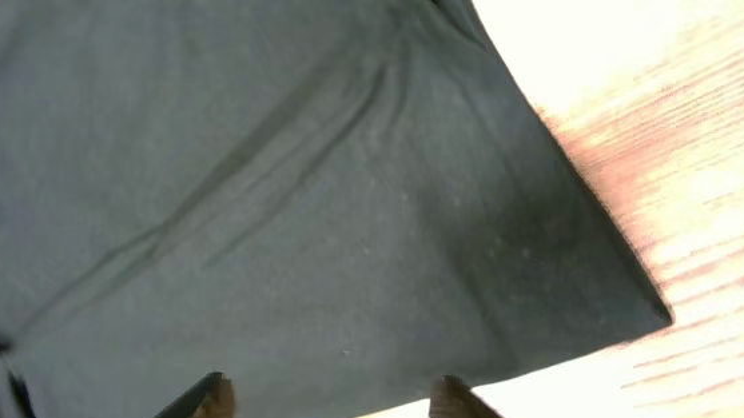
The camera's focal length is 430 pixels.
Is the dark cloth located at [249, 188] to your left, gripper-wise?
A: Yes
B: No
A
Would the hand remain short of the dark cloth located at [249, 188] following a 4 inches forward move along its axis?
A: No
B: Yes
B
